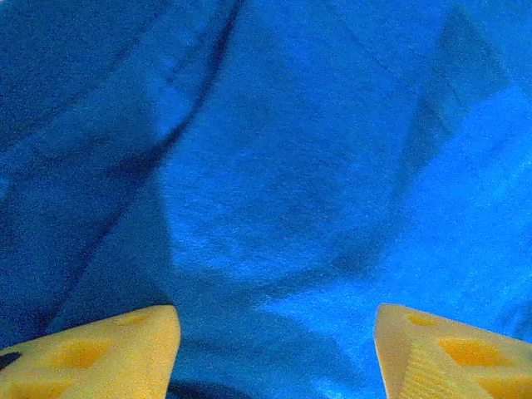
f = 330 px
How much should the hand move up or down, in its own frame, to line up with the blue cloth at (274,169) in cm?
4 centimetres up
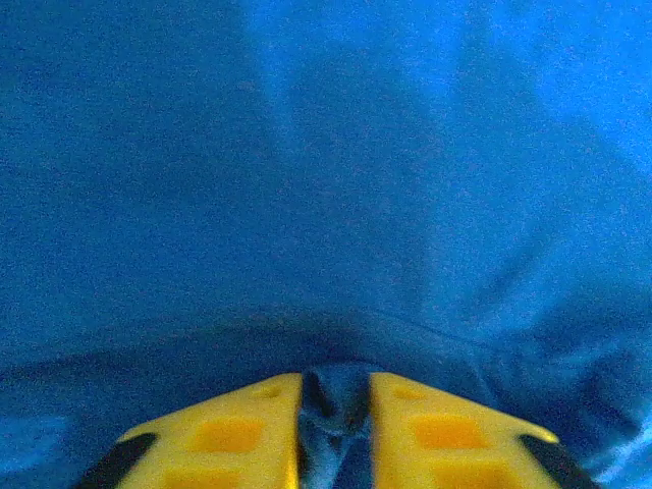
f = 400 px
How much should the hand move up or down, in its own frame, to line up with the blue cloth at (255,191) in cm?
5 centimetres up
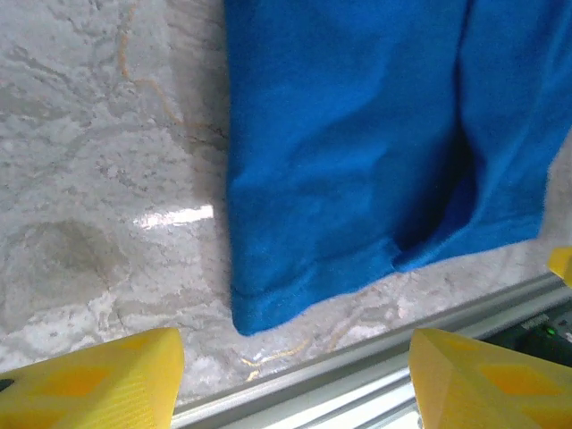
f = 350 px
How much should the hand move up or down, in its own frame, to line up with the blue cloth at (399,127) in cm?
4 centimetres up
